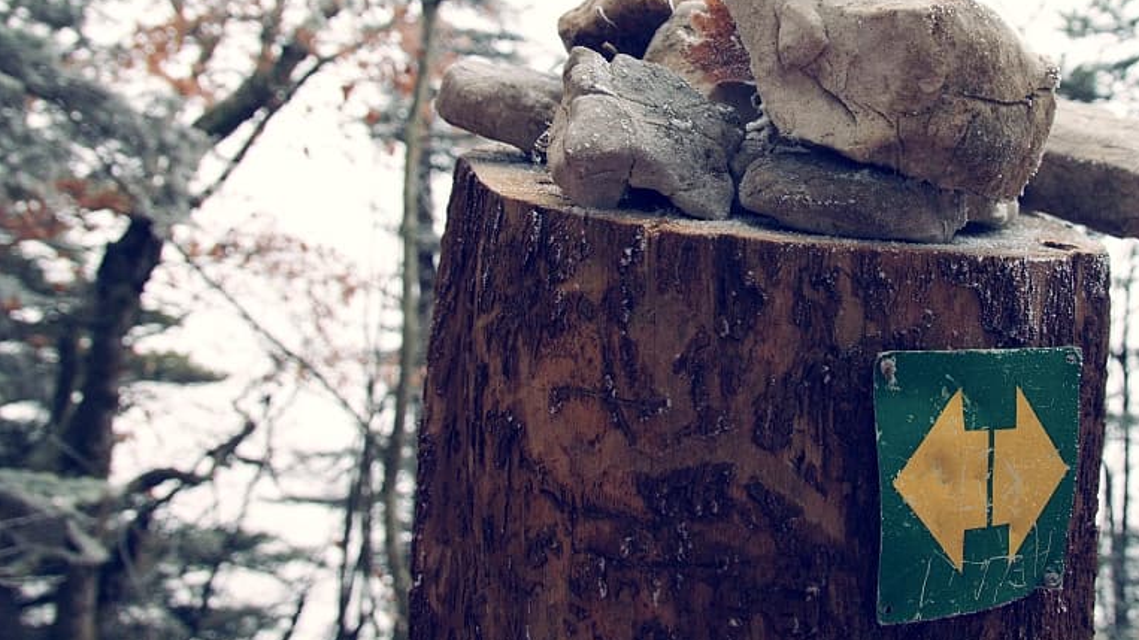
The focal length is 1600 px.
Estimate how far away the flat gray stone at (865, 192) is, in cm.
81.5
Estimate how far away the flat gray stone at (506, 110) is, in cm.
95.8
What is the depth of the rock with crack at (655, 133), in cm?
81.4
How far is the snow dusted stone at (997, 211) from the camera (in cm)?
90.2
